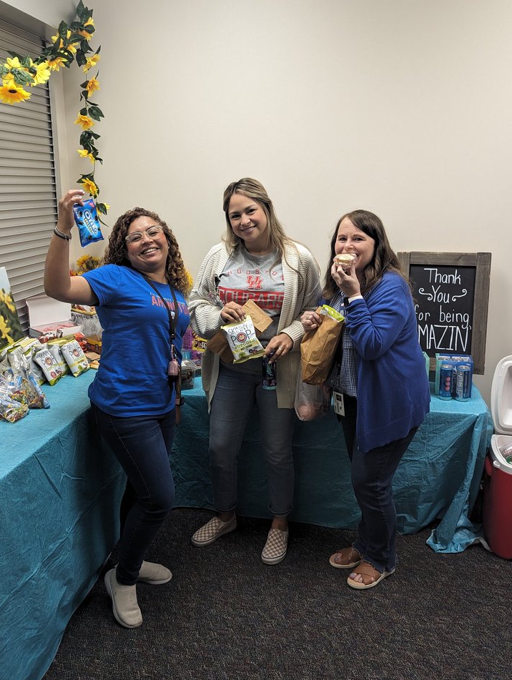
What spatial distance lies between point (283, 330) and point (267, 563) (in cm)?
101

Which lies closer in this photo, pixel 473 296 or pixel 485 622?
pixel 485 622

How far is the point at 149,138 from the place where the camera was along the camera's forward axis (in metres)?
2.93

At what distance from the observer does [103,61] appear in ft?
9.41

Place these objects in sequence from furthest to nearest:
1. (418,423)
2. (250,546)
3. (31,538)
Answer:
(250,546)
(418,423)
(31,538)

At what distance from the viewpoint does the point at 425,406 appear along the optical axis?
7.01 ft

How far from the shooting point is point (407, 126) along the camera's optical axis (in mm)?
2725

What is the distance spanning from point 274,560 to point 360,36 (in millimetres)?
2425

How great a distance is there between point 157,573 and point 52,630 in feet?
1.62

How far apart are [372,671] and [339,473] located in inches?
32.5

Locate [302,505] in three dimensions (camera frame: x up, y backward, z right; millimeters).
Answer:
(-768, -2697, 217)

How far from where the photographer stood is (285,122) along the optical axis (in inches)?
111

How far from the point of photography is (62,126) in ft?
9.77

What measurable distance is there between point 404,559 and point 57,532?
1446mm

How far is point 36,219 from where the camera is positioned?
9.23 ft

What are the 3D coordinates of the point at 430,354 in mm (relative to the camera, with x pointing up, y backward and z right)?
(-69, -2892, 872)

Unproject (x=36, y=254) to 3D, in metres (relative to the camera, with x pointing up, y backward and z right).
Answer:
(0.44, -2.82, -1.11)

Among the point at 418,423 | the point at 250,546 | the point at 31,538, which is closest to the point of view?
the point at 31,538

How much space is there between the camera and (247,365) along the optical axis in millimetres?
2328

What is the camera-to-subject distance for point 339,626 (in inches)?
83.6

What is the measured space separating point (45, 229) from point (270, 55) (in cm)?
144

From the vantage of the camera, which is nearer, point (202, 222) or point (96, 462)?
point (96, 462)

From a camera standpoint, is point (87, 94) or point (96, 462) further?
point (87, 94)
